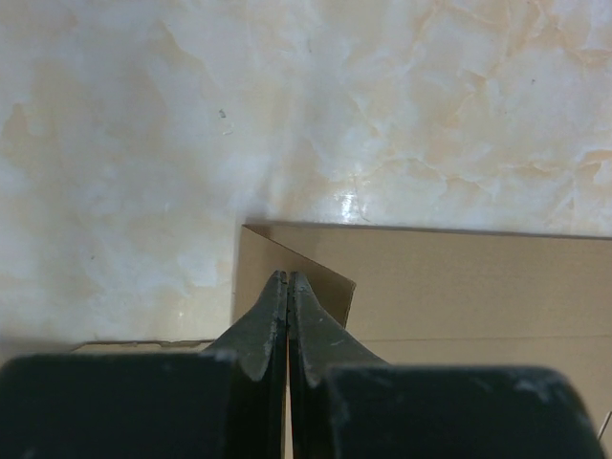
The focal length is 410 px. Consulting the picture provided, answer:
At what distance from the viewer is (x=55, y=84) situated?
139mm

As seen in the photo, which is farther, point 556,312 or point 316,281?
point 556,312

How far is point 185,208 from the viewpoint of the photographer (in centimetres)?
16.5

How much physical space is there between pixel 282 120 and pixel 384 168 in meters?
0.050

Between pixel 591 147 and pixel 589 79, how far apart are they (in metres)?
0.032

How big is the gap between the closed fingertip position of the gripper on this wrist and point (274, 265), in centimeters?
2.2

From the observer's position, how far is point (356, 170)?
6.97 inches

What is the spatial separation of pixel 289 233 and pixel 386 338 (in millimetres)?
78

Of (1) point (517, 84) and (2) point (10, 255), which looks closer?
(2) point (10, 255)

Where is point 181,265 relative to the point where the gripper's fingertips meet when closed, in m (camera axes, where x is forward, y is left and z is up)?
(0.023, 0.046, 0.004)

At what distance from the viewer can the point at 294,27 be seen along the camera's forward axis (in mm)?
152

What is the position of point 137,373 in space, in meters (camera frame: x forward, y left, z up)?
(0.032, 0.013, -0.011)

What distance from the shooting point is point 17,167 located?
0.145 metres

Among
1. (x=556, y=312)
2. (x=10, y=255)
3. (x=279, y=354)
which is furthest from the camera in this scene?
(x=556, y=312)

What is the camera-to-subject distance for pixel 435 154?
0.184 meters

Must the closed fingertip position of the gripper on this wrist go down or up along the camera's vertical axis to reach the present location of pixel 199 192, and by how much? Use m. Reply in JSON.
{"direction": "up", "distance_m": 0.034}

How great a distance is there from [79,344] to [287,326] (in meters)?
0.124

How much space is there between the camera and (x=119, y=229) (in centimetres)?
16.1

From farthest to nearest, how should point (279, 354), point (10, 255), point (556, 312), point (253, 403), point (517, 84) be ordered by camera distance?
point (556, 312), point (517, 84), point (10, 255), point (279, 354), point (253, 403)

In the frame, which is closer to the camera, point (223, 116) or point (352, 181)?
point (223, 116)

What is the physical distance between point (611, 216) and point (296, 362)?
0.221 meters

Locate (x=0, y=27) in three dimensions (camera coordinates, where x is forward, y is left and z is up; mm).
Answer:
(130, 100, 66)

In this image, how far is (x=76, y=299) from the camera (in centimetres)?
16.6

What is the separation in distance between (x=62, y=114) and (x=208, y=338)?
11.0 centimetres

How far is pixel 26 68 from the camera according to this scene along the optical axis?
135mm

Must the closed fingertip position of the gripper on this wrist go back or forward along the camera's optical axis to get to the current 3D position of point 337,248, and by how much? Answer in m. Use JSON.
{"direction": "forward", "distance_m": 0.037}

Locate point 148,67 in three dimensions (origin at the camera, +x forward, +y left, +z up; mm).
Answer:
(144, 56, 58)
